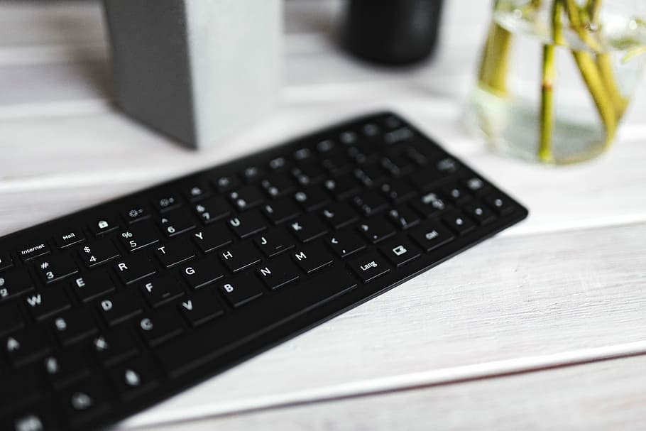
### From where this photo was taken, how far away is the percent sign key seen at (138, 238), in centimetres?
approximately 40.2 cm

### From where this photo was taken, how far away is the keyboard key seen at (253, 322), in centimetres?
approximately 37.3 cm

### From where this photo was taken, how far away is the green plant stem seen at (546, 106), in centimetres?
approximately 46.5 cm

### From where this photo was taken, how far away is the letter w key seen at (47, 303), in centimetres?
approximately 36.9 cm

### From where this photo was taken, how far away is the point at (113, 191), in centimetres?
approximately 44.5 cm

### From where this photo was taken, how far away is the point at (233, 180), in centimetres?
approximately 44.4 cm

